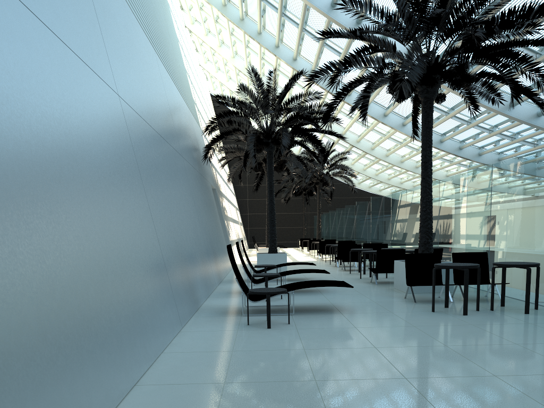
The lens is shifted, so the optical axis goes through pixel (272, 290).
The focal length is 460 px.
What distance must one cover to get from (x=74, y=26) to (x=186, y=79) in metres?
14.0

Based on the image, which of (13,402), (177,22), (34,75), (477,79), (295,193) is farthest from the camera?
(295,193)

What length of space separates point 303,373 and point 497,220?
6.88 meters

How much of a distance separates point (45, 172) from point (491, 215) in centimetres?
883

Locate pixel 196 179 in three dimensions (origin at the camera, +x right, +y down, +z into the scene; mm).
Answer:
(-2132, -3145, 13134)

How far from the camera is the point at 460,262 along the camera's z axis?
906 cm

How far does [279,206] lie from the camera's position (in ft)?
131

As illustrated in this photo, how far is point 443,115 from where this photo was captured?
18.3 metres

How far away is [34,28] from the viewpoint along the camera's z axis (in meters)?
3.84

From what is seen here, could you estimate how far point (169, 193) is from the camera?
826 centimetres

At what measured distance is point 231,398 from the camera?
3.79 metres

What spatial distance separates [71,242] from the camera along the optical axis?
3545 mm

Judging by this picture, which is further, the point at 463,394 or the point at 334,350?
the point at 334,350

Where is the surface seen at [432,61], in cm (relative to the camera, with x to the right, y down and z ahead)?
(338, -480, 973)

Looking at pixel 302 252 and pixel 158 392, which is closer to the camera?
pixel 158 392

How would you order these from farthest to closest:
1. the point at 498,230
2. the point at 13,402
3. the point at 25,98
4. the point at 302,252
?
the point at 302,252 > the point at 498,230 > the point at 25,98 > the point at 13,402

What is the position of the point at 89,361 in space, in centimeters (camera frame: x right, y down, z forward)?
(-132, 51, 334)

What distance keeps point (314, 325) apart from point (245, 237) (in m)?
33.1

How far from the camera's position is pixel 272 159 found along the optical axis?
15.6 m

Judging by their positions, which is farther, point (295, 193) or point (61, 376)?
point (295, 193)

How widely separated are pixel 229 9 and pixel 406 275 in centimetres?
1723

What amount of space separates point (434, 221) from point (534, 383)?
9.13 meters

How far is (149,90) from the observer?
8816mm
